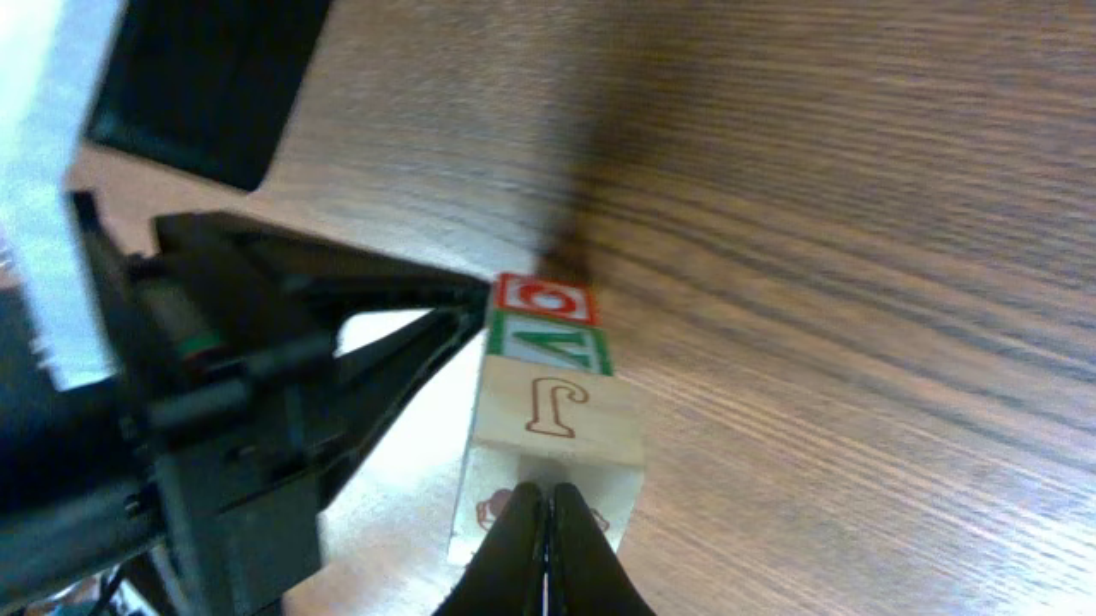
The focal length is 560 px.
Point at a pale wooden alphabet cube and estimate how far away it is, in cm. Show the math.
Location: (557, 425)
Endpoints: (467, 457), (640, 490)
Apparent size = sqrt((640 - 467)^2 + (490 - 457)^2) = 176 px
Real size: about 3.2 cm
Distance from the camera = focal length * real size / apparent size = 560 * 3.2 / 176 = 10.2 cm
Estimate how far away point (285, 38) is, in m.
0.090
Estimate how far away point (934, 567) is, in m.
0.140
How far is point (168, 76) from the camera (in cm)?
8.1
